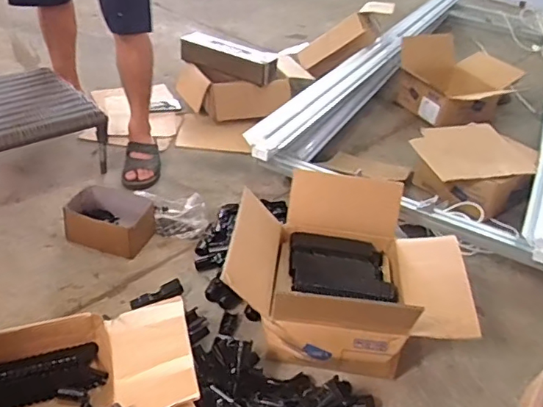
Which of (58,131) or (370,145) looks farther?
(370,145)

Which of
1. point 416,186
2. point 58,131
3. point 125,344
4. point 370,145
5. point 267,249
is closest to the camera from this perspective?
point 125,344

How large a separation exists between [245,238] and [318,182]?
0.275 m

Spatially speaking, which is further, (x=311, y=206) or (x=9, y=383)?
(x=311, y=206)

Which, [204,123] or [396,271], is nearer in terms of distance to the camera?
[396,271]

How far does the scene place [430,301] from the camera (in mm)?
1059

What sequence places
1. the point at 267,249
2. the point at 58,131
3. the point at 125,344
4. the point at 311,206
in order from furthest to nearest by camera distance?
1. the point at 58,131
2. the point at 311,206
3. the point at 267,249
4. the point at 125,344

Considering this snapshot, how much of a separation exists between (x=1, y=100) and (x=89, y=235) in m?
0.523

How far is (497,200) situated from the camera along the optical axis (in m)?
1.516

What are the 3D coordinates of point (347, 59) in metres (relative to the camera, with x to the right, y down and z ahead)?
(0.295, -0.561, 2.051)

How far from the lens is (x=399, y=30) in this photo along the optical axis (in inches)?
92.31

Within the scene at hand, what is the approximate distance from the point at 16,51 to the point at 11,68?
17.8 cm

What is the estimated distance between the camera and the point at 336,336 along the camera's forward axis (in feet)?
3.360

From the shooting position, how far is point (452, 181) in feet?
5.011

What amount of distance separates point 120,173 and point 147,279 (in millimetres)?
426

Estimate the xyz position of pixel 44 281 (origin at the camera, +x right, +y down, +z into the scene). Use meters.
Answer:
(-0.521, 0.178, 1.193)

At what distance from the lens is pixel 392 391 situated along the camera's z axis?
106.4 cm

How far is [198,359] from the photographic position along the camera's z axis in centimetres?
101.0

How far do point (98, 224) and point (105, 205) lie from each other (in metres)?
0.140

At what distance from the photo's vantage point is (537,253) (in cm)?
120.9

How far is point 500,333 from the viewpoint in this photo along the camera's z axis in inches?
47.82

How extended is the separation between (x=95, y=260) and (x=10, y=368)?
36.1cm

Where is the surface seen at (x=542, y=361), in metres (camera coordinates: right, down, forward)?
(0.590, 0.343, 1.153)
